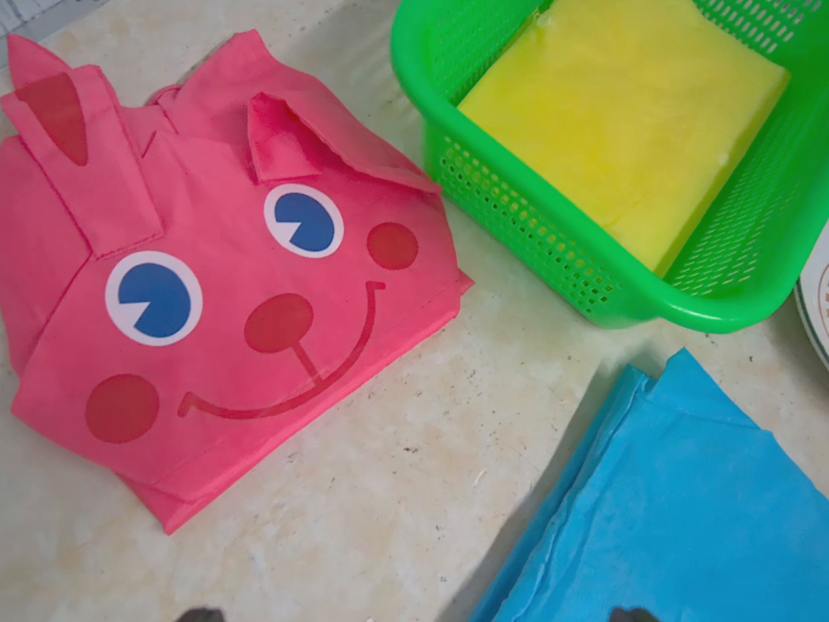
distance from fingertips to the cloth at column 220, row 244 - 250 millimetres
